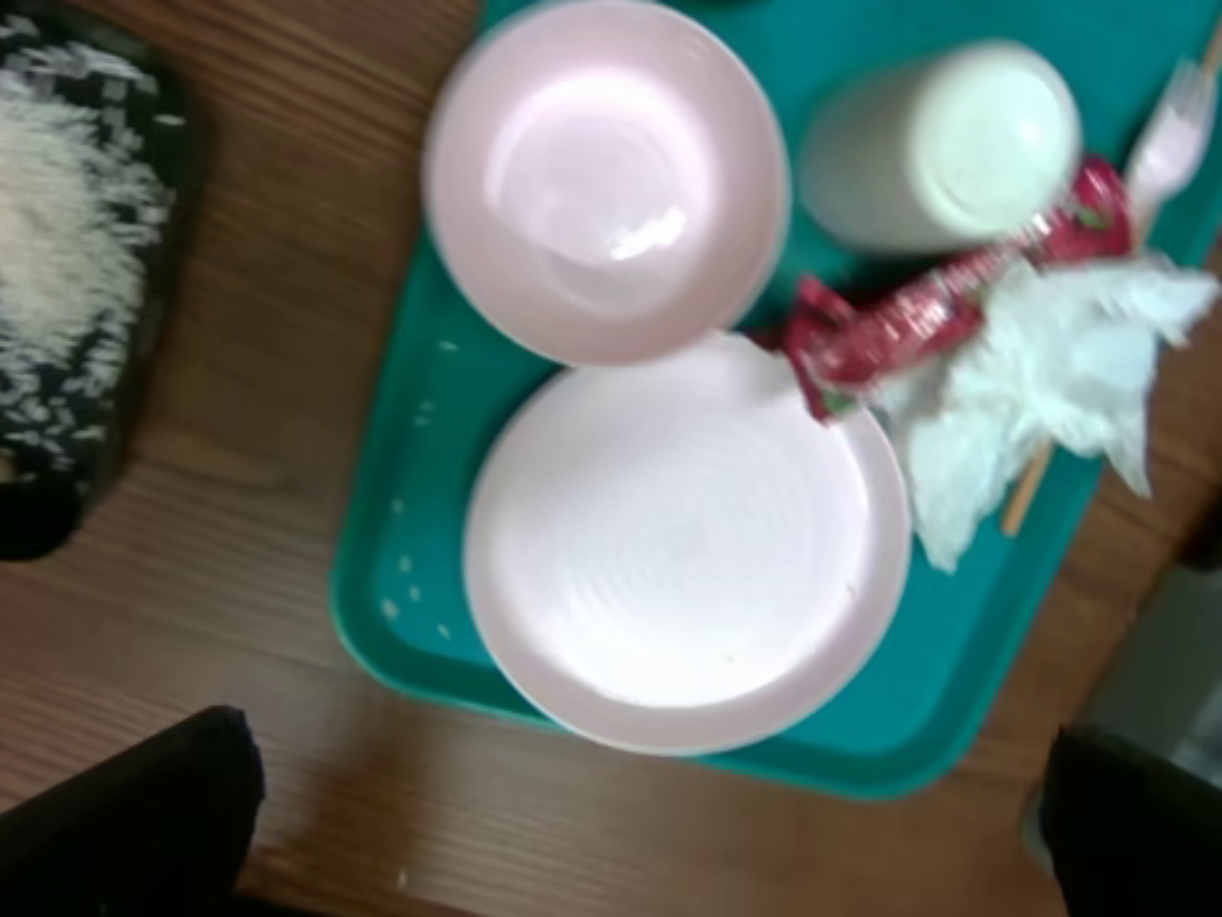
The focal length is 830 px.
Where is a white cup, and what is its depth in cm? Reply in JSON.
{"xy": [943, 149], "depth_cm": 24.8}
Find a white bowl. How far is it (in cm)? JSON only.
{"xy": [609, 192], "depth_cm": 31.4}
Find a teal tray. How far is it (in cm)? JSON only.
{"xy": [887, 737], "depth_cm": 40.5}
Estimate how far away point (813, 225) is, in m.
0.332
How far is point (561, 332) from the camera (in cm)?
30.4
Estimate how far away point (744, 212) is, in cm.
30.0
